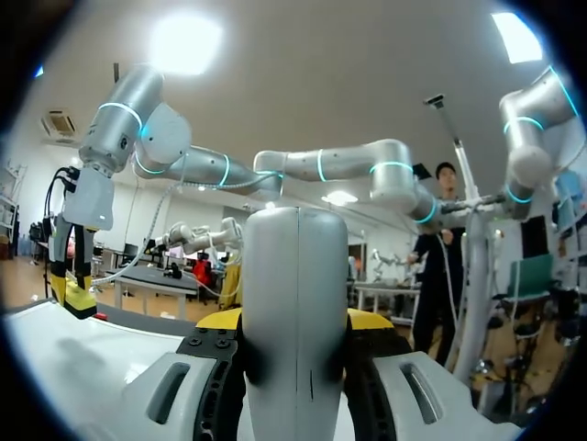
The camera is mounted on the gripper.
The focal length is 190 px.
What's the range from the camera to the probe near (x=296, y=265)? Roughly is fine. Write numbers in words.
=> seven centimetres
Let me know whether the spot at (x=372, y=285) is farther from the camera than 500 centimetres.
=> no
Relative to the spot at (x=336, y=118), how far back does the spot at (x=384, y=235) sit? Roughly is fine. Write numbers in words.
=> two hundred seventy centimetres
